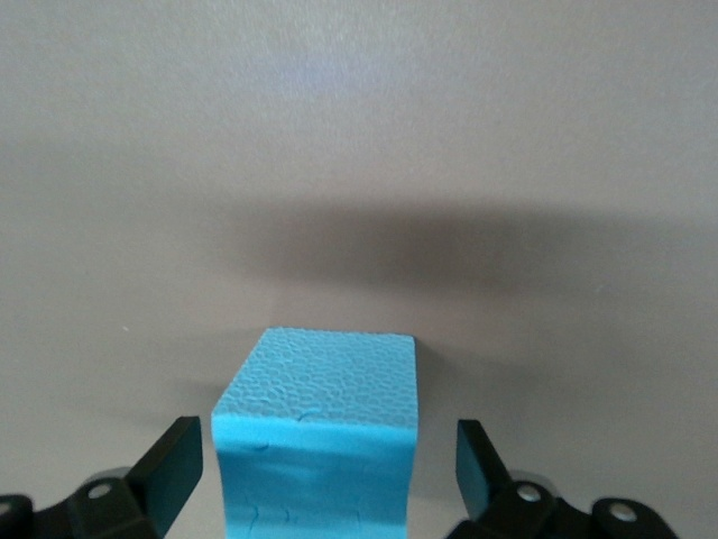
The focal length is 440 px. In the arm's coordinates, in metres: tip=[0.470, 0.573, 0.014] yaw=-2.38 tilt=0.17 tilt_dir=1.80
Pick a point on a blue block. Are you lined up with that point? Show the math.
Blue block: at (315, 421)
Going straight down, the gripper lands at: (333, 429)
Gap right in the picture ≈ 0.001 m
Gap up in the picture ≈ 0.025 m
Picture right, in the arm's axes = (cos(yaw), sin(yaw)) = (cos(-2.38), sin(-2.38)) = (-0.724, -0.690)
Picture up, in the arm's axes = (-sin(yaw), cos(yaw)) = (0.690, -0.724)
Move = gap right · picture right + gap up · picture up = 0.001 · (-0.724, -0.690) + 0.025 · (0.690, -0.724) = (0.017, -0.019) m
Target = tip + move = (0.470, 0.573) + (0.017, -0.019) = (0.487, 0.554) m
Length of the move = √(0.017² + (-0.019)²) = 0.025 m
Lined up (within 0.02 m)? 0.025 ≥ 0.02, so no
